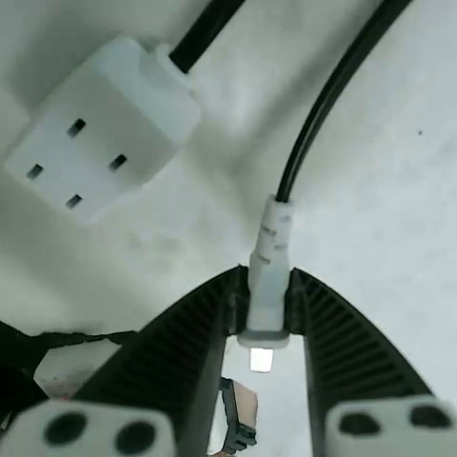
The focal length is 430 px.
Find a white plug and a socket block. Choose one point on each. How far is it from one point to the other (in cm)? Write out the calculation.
White plug: at (272, 239), depth ~ 11.6 cm
Socket block: at (103, 124), depth ~ 10.2 cm
Difference in the image plane ~ 4.8 cm
Depth difference = 11.6 - 10.2 = 1.4 cm
Distance = sqrt(difference in the image plane**2 + depth difference**2) = sqrt(4.8**2 + 1.4**2) = 5.0 cm
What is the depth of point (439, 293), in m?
0.14
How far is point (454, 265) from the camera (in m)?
0.13
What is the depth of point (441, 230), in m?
0.12
